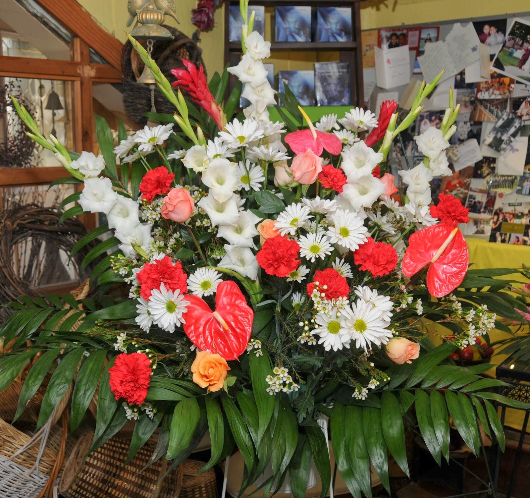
### Depth of the red anthurium located at 220,322 from the viewer? Give it in centimeters.
129

### Compute the depth of the handwritten note located at 392,67 in camera coordinates. Give it in centimeters.
307

### Please verify whether the lens is less than 200 cm from the long green leaf located at 86,386.
Yep

### Say which is nearer to the lens: the red ginger flower located at 198,89 or point 526,63.
red ginger flower located at 198,89

